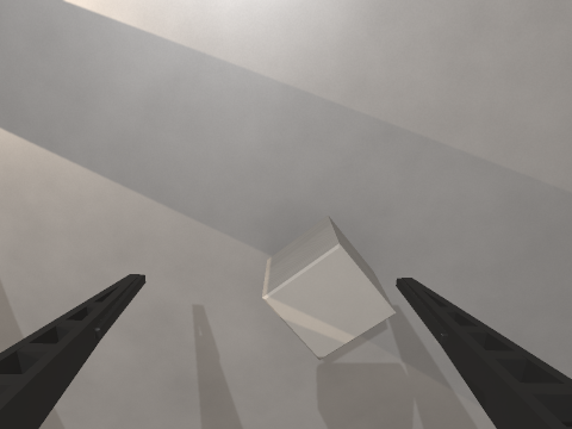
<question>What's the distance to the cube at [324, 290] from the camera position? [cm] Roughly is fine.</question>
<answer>15 centimetres.</answer>
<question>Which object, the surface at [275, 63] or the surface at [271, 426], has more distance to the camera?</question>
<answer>The surface at [271, 426].</answer>
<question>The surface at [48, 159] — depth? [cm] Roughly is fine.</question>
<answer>18 centimetres.</answer>
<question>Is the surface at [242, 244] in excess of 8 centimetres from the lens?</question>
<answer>Yep.</answer>
